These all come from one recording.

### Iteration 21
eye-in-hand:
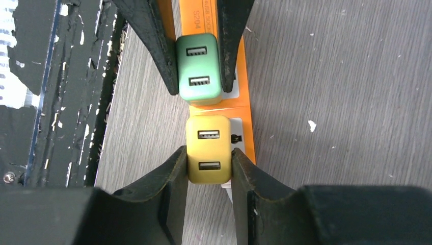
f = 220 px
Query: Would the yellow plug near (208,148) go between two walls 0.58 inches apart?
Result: nope

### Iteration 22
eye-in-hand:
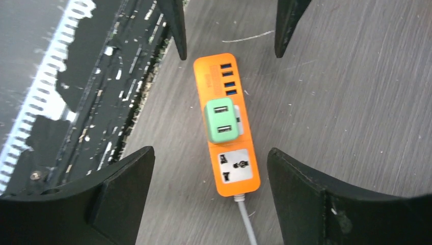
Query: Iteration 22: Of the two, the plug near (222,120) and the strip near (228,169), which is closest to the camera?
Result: the plug
